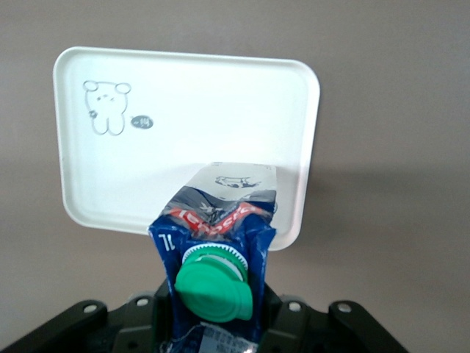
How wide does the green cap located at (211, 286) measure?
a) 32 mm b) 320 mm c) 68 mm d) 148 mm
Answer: a
